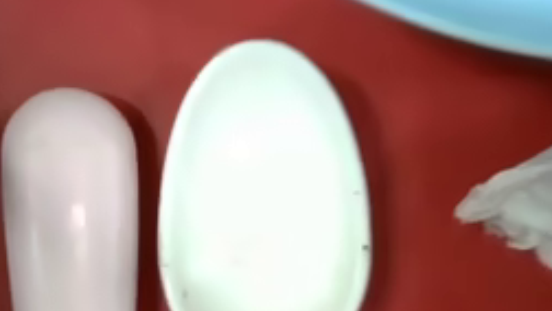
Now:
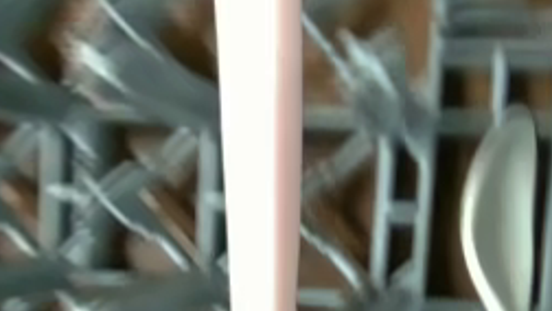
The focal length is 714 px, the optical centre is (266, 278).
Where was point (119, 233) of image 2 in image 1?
out of view
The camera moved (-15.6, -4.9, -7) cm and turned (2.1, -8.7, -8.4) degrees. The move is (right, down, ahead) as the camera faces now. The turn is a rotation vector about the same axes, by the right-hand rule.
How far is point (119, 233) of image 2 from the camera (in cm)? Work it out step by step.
In image 1: out of view, so can't triangulate
Depth by eye ≈ 23.2 cm
